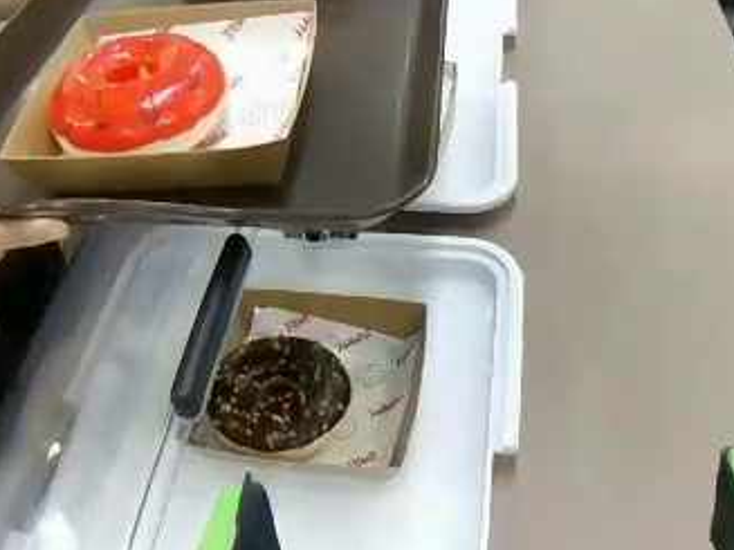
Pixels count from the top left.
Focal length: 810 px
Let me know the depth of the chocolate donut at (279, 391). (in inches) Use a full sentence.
In camera coordinates, the chocolate donut at (279, 391) has a depth of 20.1 inches.
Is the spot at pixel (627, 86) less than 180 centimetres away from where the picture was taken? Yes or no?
yes
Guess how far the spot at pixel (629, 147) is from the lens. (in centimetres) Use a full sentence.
The range from the camera to the spot at pixel (629, 147) is 70.6 centimetres.
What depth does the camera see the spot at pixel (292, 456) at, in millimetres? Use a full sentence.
Along the camera's viewing axis, the spot at pixel (292, 456) is 486 millimetres out.
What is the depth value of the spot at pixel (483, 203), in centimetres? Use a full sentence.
Seen from the camera, the spot at pixel (483, 203) lies at a depth of 62.7 centimetres.
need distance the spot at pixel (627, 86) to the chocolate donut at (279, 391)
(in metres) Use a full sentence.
A string stretched from the spot at pixel (627, 86) to the chocolate donut at (279, 391) would measure 0.489 metres.
